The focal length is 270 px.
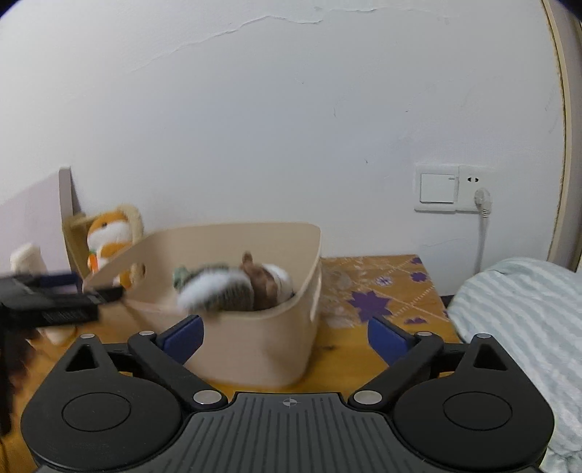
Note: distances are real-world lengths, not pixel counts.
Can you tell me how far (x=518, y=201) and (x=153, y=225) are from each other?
79.6 cm

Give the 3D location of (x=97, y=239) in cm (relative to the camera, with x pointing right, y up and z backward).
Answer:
(-34.4, 2.8, -39.3)

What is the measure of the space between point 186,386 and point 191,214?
51.2 centimetres

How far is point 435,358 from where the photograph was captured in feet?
0.251

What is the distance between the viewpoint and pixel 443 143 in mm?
397

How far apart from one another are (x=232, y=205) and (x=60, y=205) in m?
0.470

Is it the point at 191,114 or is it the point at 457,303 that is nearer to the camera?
the point at 457,303

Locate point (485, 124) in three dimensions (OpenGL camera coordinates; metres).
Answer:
(0.358, 0.239, -0.361)

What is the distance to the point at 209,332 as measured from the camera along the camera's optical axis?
22.1 centimetres

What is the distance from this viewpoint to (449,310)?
1.197ft

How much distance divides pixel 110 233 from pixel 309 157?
0.374m

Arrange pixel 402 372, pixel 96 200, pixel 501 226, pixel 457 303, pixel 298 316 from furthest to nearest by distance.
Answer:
pixel 96 200 → pixel 501 226 → pixel 457 303 → pixel 298 316 → pixel 402 372

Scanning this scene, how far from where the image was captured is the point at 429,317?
33.7cm

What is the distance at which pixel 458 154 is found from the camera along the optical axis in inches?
15.73

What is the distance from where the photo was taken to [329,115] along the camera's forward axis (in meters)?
0.409

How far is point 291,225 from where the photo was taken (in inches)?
14.81

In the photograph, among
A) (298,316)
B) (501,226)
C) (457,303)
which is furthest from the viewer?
(501,226)

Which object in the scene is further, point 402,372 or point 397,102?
point 397,102

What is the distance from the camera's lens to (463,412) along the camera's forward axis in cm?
4.5

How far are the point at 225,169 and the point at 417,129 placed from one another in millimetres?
353

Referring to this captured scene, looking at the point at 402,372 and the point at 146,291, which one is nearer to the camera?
the point at 402,372

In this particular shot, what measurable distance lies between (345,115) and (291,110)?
91 millimetres

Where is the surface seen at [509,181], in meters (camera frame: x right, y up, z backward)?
(0.437, 0.148, -0.395)
